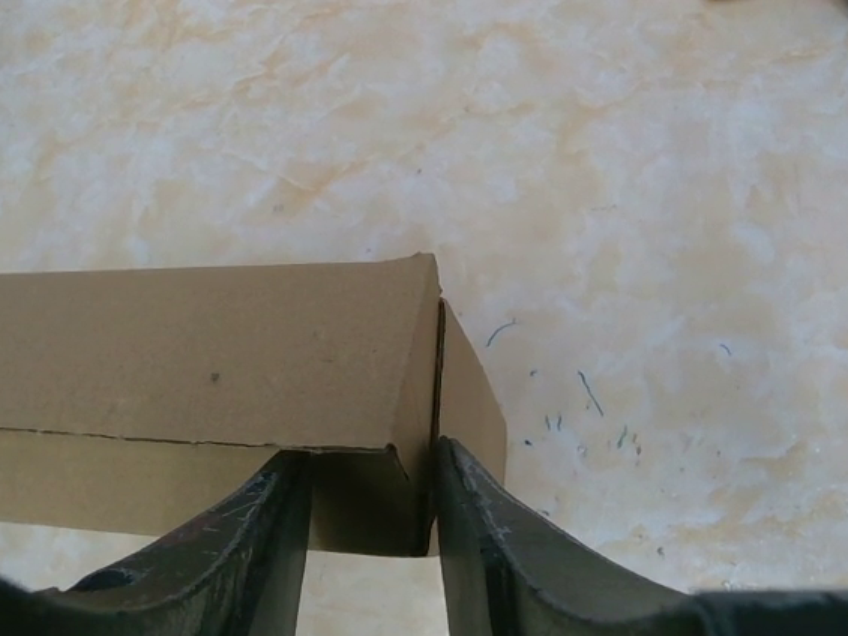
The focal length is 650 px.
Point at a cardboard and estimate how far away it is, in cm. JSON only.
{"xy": [56, 398], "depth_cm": 15.1}
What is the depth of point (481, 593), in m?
0.085
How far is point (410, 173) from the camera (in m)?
0.374
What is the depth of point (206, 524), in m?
0.095
